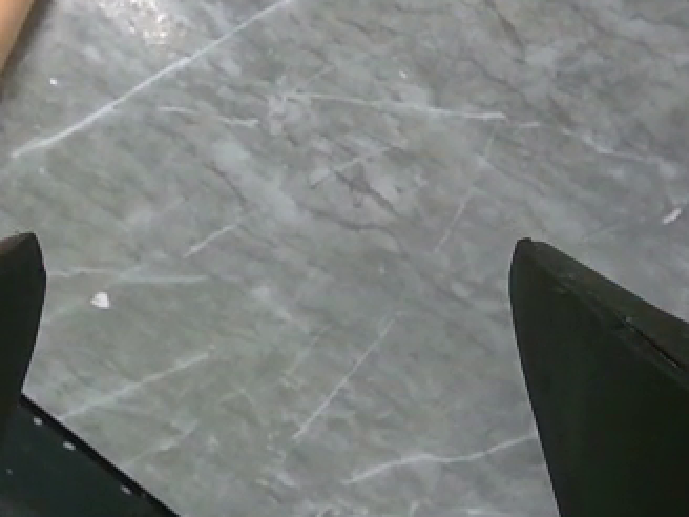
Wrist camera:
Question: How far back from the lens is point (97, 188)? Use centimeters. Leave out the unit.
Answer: 38.0

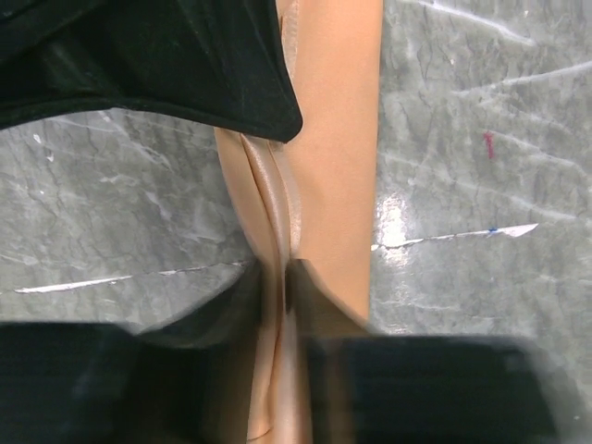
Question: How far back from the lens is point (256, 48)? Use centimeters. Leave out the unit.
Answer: 12.5

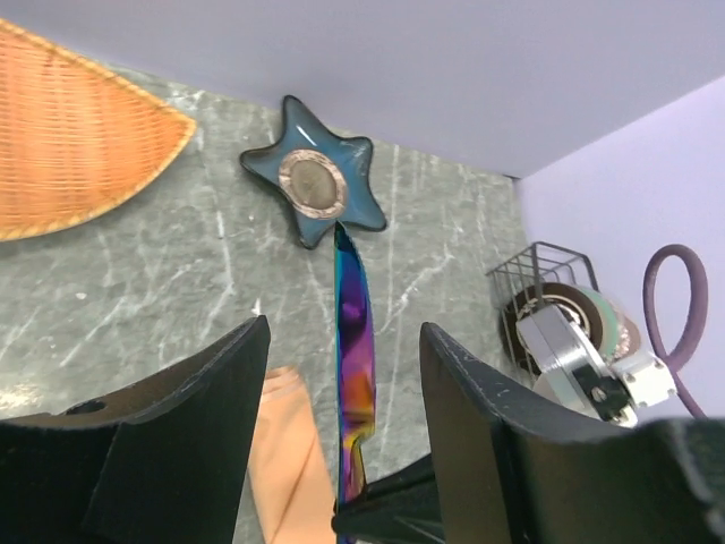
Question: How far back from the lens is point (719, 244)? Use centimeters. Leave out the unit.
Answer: 69.8

